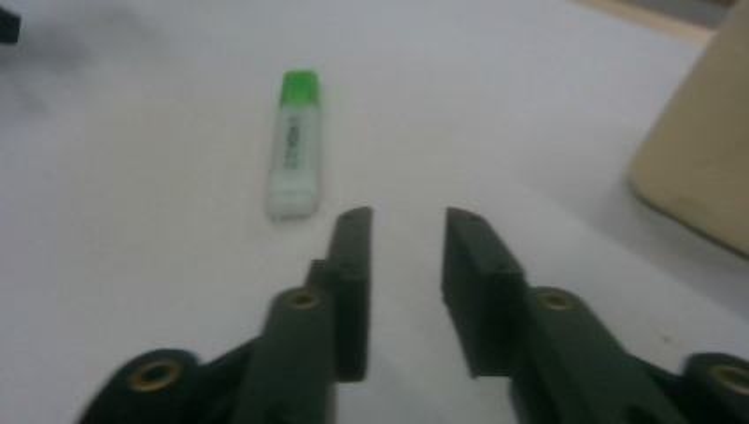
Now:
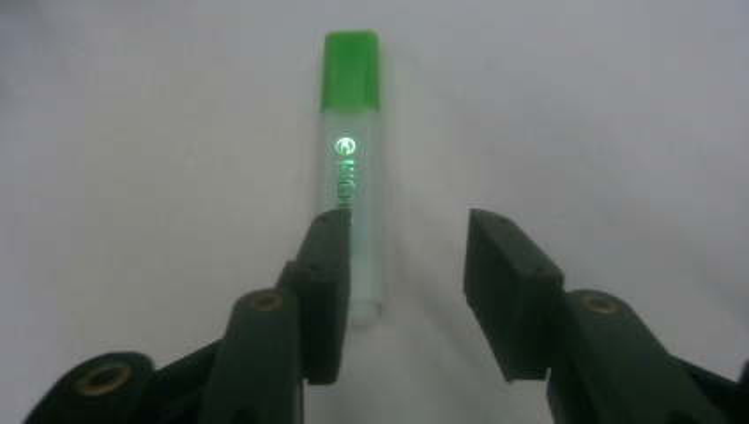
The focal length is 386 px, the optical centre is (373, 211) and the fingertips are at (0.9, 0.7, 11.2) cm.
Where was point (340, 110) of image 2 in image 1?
[291, 104]
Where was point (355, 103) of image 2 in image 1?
[302, 100]
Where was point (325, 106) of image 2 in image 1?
[282, 105]
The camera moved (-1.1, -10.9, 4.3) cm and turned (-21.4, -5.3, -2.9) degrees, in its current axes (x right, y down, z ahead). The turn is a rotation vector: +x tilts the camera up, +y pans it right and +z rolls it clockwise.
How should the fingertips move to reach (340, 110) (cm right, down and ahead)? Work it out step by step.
Same point in image 1: (291, 104)
Lens distortion: small
Without the rotation = (291, 104) rotated by (21.4, 5.3, 2.9) degrees = (326, -79)
Disparity in y = -79 - 110 = -189 px
Pixels from centre = -79 - 211 = -290 px
Depth = (focal length * move down - pixels from centre * move ahead) / disparity = (386 * (-10.9) - (-290) * 4.3) / (-189) = (-4207.4 - (-1247)) / (-189) = -2960.4 / (-189) = 15.7 cm
Right of the camera = (x - centre x) * depth / focal length = (340 - 373) * 15.7 / 386 = -1.3 cm
Down from the camera = (y - centre y) * depth / focal length = (110 - 211) * 15.7 / 386 = -4.1 cm
Offset = (right, down, depth) - fingertips = (-1.3, -4.1, 15.7) - (0.9, 0.7, 11.2) = (-2.2, -4.8, 4.5) cm
Between the fingers? no
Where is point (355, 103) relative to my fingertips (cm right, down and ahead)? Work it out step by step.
Same point in image 1: (302, 100)
Lens distortion: small
Without the rotation = (302, 100) rotated by (21.4, 5.3, 2.9) degrees = (339, -85)
Disparity in y = -85 - 103 = -188 px
Pixels from centre = -85 - 211 = -296 px
Depth = (focal length * move down - pixels from centre * move ahead) / disparity = (386 * (-10.9) - (-296) * 4.3) / (-188) = (-4207.4 - (-1272.8)) / (-188) = -2934.6 / (-188) = 15.6 cm
Right of the camera = (x - centre x) * depth / focal length = (355 - 373) * 15.6 / 386 = -0.7 cm
Down from the camera = (y - centre y) * depth / focal length = (103 - 211) * 15.6 / 386 = -4.4 cm
Offset = (right, down, depth) - fingertips = (-0.7, -4.4, 15.6) - (0.9, 0.7, 11.2) = (-1.6, -5.1, 4.4) cm
Between the fingers? no
